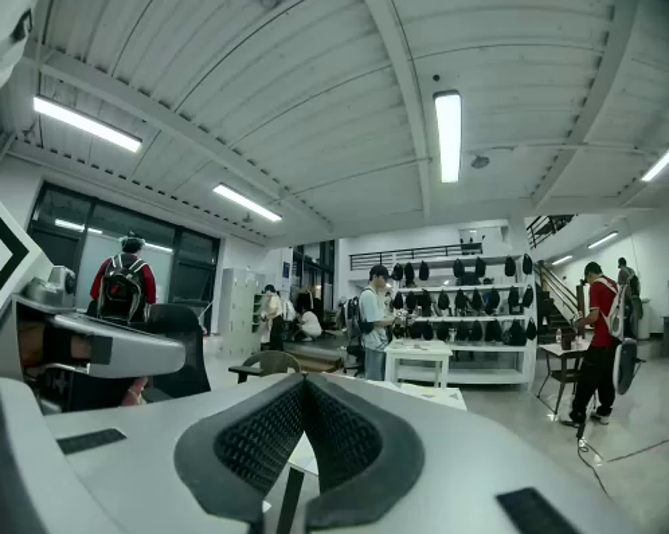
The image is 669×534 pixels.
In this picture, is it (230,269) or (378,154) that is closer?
(378,154)

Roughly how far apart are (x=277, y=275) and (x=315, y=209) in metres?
2.216

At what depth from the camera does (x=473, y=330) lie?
2414mm

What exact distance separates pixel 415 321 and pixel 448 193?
199.0 centimetres

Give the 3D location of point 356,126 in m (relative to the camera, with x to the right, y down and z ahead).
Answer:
(0.255, -1.415, 1.847)

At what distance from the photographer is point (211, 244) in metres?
4.040

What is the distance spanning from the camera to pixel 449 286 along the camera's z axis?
2653 mm

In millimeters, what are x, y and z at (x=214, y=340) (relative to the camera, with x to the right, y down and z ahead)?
(-2267, 1407, 3319)

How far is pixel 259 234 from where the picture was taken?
186.34 inches

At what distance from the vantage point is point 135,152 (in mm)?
1650

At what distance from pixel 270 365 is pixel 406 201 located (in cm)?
315.0

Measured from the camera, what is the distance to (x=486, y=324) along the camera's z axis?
7.772 feet

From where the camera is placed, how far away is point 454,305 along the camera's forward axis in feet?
8.446

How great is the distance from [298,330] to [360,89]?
15.611 ft

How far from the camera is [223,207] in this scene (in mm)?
3392

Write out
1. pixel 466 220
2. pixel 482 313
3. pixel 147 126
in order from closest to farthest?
1. pixel 147 126
2. pixel 482 313
3. pixel 466 220

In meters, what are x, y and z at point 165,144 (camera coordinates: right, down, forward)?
(-1.928, -1.492, 1.701)

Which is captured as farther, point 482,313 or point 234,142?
point 482,313

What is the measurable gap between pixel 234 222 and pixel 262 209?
1713mm

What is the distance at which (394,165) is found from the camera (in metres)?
2.409

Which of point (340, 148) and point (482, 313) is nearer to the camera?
point (340, 148)

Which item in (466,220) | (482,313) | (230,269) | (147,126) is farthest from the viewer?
(230,269)

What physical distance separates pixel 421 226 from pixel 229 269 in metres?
3.772
